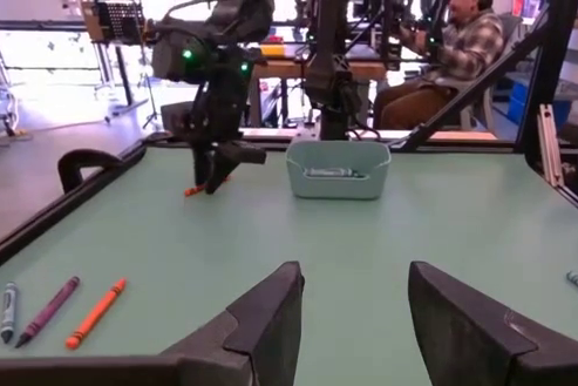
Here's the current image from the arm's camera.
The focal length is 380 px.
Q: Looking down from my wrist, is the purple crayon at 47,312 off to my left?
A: Yes
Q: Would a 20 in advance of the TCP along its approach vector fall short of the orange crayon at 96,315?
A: No
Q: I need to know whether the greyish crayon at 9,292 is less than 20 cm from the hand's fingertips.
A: No
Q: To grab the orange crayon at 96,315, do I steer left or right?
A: Left
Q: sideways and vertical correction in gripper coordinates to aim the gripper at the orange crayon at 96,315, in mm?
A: 206 mm to the left, 139 mm down
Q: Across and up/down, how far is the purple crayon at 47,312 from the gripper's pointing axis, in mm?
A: 249 mm to the left, 136 mm down
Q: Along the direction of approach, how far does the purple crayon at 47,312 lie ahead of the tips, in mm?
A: 182 mm
